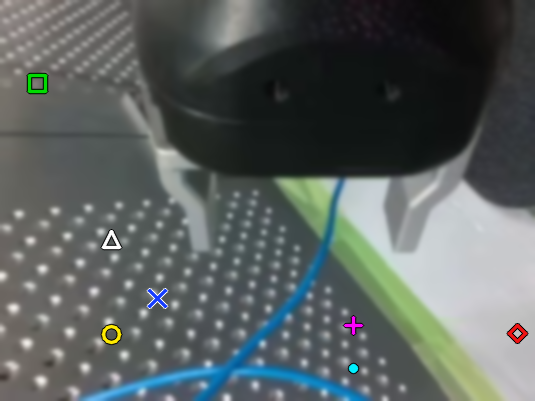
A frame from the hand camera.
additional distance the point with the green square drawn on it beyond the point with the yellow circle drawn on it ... 4.9 in
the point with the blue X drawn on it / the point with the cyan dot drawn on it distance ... 5.1 in
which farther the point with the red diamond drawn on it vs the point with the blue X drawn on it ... the point with the red diamond drawn on it
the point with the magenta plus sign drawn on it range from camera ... 13.6 in
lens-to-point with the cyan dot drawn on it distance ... 12.4 in
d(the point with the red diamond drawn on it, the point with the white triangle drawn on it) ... 13.9 in
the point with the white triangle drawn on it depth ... 11.8 in
